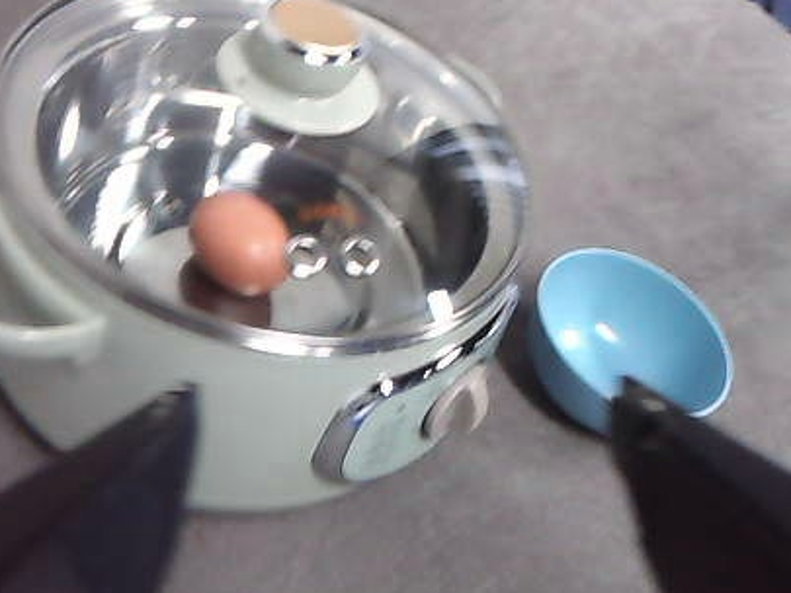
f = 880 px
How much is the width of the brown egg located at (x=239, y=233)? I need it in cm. around 4.2 cm
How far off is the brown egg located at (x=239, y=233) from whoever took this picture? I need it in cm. around 41.8 cm
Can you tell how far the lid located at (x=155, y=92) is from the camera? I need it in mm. around 438 mm
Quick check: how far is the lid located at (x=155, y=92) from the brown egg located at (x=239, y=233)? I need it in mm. around 85 mm
